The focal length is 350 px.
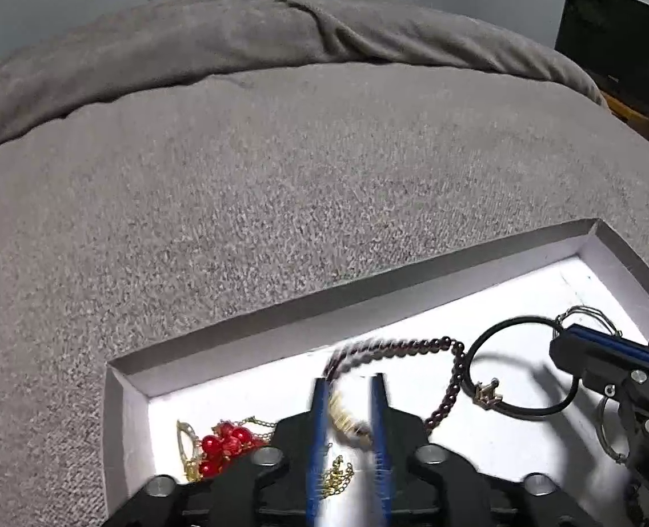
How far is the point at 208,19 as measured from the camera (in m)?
0.50

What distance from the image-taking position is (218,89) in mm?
450

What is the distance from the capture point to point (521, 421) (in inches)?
5.17

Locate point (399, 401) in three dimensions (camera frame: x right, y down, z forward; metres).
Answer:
(0.033, 0.060, 0.144)

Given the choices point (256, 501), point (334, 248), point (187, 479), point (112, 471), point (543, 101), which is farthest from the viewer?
point (543, 101)

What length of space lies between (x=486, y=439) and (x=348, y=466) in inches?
2.43

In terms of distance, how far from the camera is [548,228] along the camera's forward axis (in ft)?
0.57

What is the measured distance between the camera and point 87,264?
209mm

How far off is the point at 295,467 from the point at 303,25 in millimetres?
638

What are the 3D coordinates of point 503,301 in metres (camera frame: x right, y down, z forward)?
(0.100, 0.020, 0.180)

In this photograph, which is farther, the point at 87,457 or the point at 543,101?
the point at 543,101

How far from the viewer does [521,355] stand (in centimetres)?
15.6

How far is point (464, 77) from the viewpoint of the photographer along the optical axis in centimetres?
53.0

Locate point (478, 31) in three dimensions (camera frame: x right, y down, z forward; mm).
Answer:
(308, -506, 576)

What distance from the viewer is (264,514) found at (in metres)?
0.06

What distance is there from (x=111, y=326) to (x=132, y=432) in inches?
2.95

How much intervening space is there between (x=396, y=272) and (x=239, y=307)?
0.284 ft

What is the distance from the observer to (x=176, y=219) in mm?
239

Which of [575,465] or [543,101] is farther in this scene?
[543,101]

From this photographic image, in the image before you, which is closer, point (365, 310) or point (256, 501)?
point (256, 501)

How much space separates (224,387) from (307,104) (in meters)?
0.35

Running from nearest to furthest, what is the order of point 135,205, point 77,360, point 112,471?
1. point 112,471
2. point 77,360
3. point 135,205

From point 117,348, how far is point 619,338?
0.804ft
